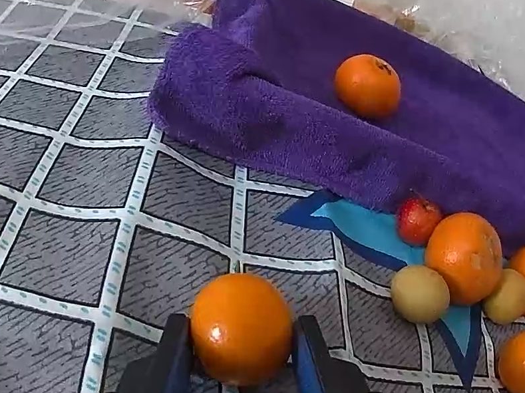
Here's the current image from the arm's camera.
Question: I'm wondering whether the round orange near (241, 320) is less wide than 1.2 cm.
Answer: no

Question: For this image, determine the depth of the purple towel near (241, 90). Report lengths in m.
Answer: about 0.161 m

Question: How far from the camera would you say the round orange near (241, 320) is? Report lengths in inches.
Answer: about 4.2 in

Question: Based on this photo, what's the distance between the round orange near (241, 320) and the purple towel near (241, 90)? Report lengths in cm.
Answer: about 9.7 cm

